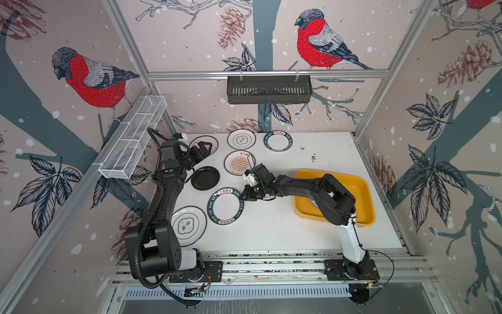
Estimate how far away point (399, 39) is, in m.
0.838
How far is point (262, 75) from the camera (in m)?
0.971
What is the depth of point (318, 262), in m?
0.774
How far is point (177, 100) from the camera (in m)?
1.079
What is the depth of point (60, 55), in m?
0.560
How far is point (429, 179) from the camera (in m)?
0.733
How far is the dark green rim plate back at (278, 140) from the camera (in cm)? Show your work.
True span ~ 17.6 cm
Endpoints: (265, 134), (290, 146)
Apparent span = sqrt((290 - 265)**2 + (146 - 134)**2) = 28 px
Focal length ~ 190 px
Depth = focal length * true span / apparent span = 190 * 17.6 / 28 = 119.4 cm
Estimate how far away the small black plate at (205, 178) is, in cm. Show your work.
True span ~ 14.8 cm
Endpoints: (195, 188), (215, 167)
Apparent span = sqrt((215 - 195)**2 + (188 - 167)**2) = 29 px
Depth = focal length * true span / apparent span = 190 * 14.8 / 29 = 97.0 cm
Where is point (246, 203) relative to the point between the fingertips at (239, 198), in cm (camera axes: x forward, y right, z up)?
1.7, 3.2, -2.8
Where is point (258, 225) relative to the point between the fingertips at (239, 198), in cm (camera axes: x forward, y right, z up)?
-5.7, 8.9, -10.6
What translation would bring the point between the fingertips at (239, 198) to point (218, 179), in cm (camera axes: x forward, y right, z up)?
8.1, -11.9, 8.2
